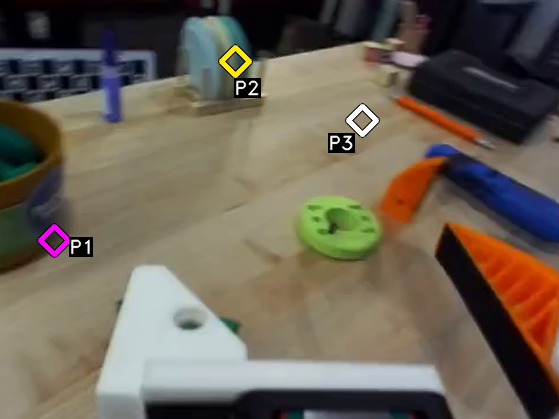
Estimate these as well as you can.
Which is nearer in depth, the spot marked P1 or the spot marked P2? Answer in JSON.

{"result": "spot marked P1"}

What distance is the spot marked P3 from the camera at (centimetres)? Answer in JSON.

{"result_cm": 71.2}

